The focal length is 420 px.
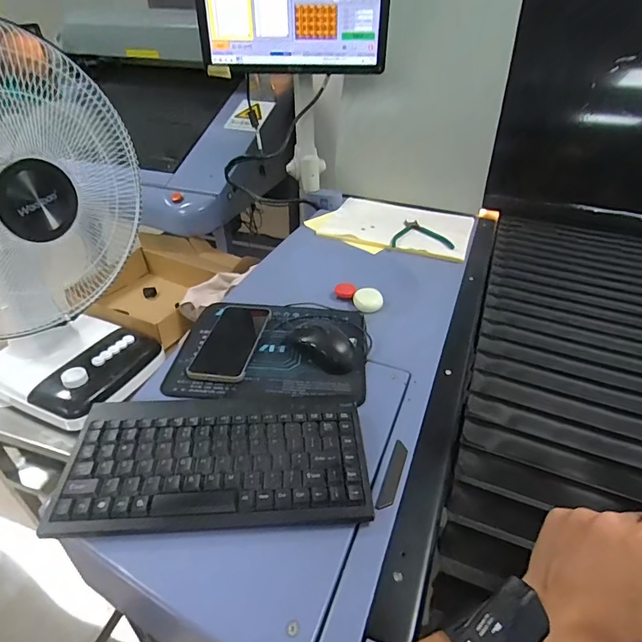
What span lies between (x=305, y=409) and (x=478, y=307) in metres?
0.379

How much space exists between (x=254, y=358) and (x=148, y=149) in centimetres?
148.4

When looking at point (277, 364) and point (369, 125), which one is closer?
point (277, 364)

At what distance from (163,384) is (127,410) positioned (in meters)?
0.071

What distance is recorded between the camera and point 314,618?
334mm

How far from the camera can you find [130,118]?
1831 millimetres

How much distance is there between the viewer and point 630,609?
0.929 ft

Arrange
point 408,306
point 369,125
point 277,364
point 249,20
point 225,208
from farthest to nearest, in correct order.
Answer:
point 225,208 > point 369,125 > point 249,20 > point 408,306 > point 277,364

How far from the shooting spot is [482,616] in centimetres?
25.5

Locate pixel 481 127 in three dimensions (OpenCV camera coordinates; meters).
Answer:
(0.348, -0.420, 0.914)

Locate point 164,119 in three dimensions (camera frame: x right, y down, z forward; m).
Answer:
(-0.666, -0.854, 1.793)

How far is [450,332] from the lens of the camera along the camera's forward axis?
641 mm

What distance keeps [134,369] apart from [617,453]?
862 millimetres

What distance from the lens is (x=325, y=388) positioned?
540 millimetres

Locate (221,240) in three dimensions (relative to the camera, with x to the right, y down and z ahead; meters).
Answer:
(-0.434, -0.352, 1.845)

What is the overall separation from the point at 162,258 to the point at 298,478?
103.9cm

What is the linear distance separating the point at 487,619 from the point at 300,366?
0.363 metres

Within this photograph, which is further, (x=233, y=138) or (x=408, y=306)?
(x=233, y=138)

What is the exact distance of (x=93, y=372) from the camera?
857mm

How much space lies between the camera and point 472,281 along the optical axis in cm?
76.4

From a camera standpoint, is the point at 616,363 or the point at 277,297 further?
the point at 277,297

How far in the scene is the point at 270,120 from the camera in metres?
1.696

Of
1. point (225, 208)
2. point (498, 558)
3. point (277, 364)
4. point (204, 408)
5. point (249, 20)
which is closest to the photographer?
point (498, 558)
